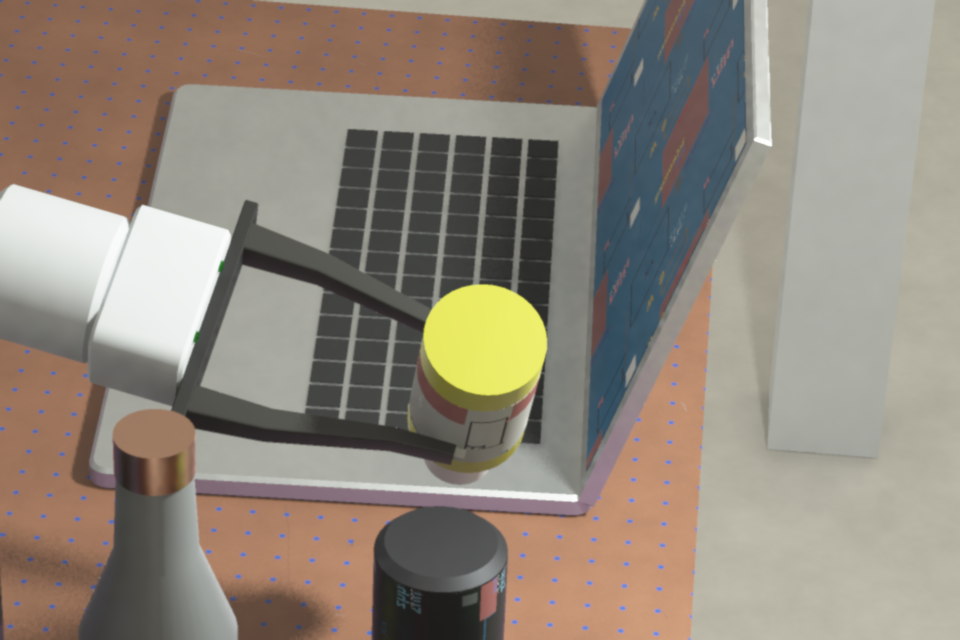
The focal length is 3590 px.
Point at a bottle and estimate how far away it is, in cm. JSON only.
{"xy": [477, 378], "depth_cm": 141.4}
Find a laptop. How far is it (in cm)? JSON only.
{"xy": [457, 217], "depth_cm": 182.3}
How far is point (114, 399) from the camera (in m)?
1.69
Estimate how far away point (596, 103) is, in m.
1.94
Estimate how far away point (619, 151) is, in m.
1.81
